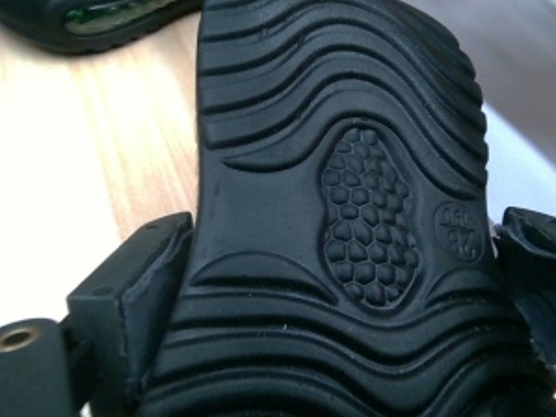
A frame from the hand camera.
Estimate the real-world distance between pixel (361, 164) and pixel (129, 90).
0.142 meters
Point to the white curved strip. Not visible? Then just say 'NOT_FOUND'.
NOT_FOUND
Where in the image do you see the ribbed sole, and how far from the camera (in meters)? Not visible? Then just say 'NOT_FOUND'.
(337, 224), 0.074 meters
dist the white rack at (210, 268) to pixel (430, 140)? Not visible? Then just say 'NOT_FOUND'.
NOT_FOUND
